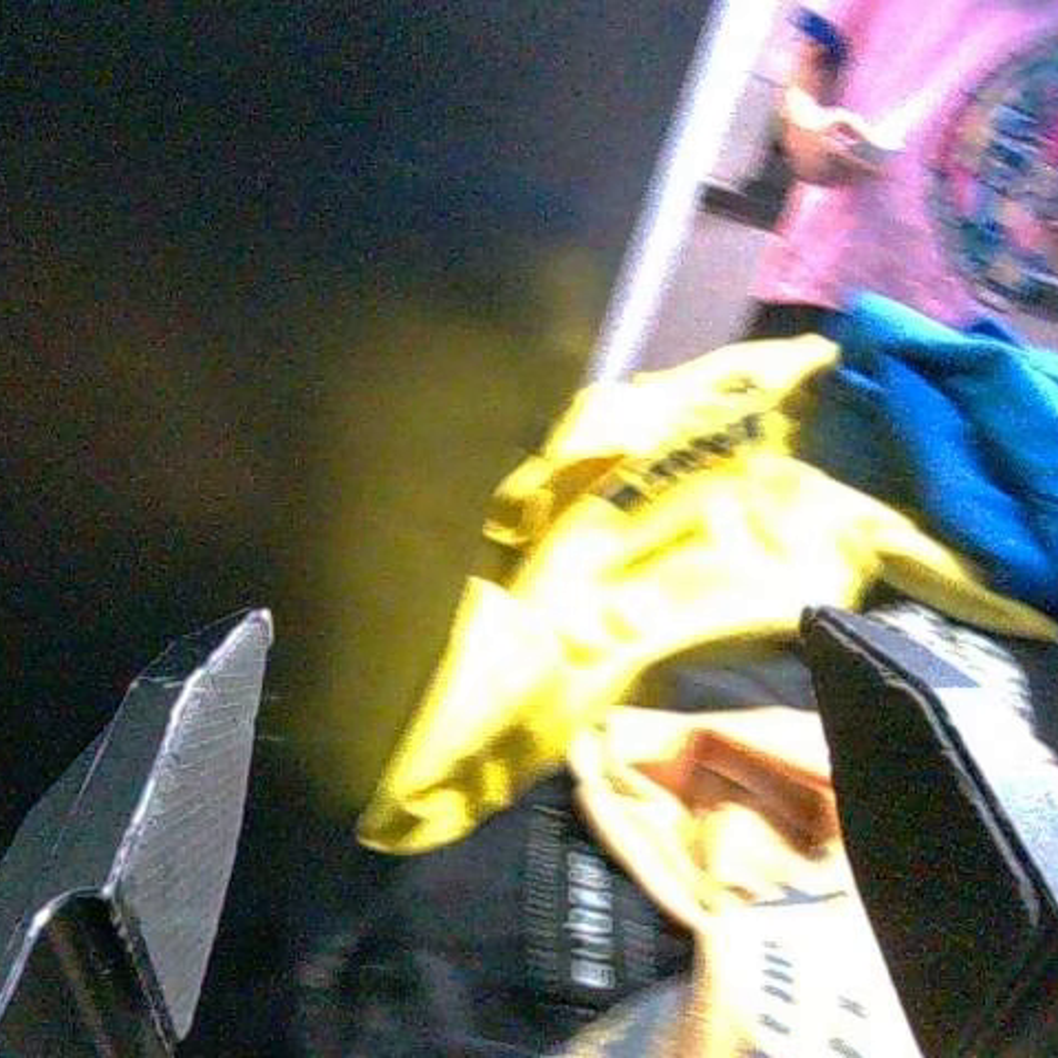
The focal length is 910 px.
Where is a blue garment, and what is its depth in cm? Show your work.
Location: (981, 430)
Endpoints: (952, 543), (1025, 347)
Span in the image = √((1025 − 952)² + (543 − 347)²) = 209 px
Real span ≈ 7.0 cm
Distance = focal length × real span / span in the image = 910 × 7.0 / 209 = 30.5 cm
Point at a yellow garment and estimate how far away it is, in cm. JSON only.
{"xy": [708, 538], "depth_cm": 32.3}
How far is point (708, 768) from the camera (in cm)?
20.4
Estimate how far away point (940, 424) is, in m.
0.309
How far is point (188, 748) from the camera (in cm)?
8.5
